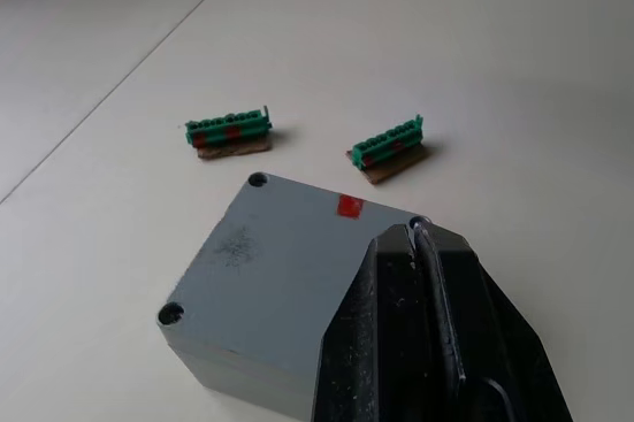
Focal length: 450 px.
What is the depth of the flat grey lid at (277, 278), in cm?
16.1
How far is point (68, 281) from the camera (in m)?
0.210
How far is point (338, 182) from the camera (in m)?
0.259
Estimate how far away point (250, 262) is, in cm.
15.7
